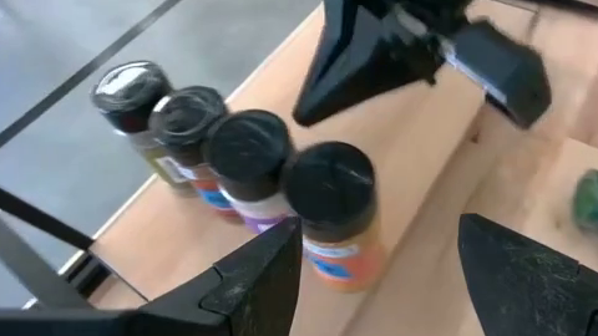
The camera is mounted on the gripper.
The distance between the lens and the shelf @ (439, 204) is 33.2 centimetres.
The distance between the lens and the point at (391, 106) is 34.0 centimetres.
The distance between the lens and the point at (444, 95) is 33.6 centimetres.
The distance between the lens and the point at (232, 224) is 31.0 centimetres.
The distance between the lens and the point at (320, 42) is 22.7 centimetres.
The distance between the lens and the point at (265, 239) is 8.9 centimetres.
